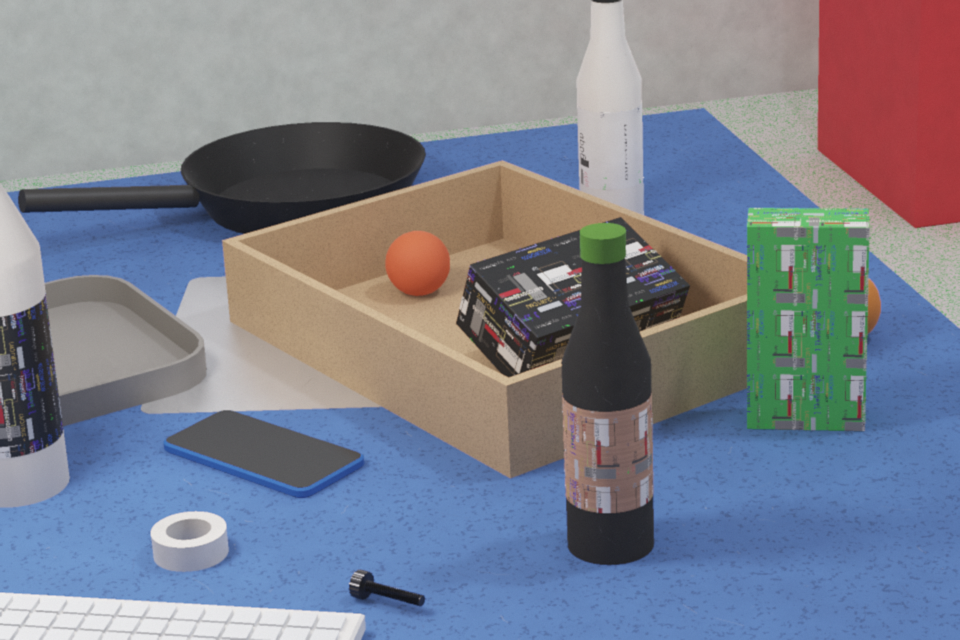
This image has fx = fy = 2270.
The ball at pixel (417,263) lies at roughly 1.96 m from the camera.
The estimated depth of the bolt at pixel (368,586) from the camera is 1.51 m.
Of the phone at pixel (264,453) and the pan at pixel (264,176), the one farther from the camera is the pan.
